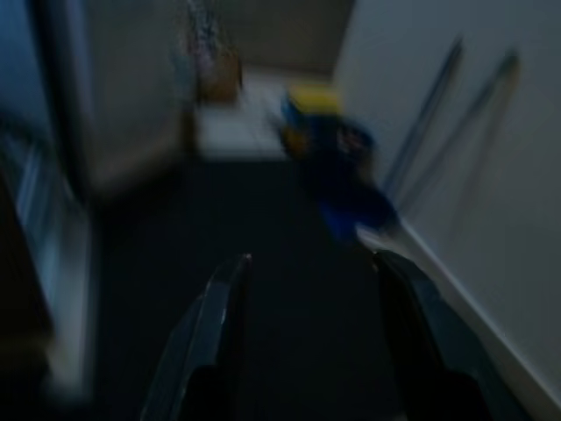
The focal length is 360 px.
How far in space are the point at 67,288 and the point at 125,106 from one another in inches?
20.28

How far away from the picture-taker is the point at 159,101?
1123 mm

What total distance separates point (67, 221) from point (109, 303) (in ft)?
0.801

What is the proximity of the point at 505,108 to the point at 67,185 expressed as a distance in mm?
1176

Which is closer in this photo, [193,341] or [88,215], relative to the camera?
[193,341]

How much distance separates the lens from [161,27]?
1.008 m

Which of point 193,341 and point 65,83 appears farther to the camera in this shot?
point 65,83

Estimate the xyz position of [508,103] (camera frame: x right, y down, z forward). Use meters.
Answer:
(0.580, -0.263, 0.897)

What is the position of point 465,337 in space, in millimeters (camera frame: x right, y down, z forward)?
(37, 26, 71)

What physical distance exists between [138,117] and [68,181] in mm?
270

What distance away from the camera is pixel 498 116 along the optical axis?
92.3cm

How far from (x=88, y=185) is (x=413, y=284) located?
1.082 meters

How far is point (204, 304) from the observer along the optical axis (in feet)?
0.261

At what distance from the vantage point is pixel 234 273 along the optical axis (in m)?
0.090

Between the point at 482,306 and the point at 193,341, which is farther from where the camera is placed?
the point at 482,306

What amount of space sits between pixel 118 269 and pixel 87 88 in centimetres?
46.2

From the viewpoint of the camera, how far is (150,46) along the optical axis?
0.995 m

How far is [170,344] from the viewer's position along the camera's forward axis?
7.1cm

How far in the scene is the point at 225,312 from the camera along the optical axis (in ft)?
0.256

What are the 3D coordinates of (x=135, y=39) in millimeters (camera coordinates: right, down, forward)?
(-388, -445, 944)

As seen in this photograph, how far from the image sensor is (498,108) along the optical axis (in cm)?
92.1
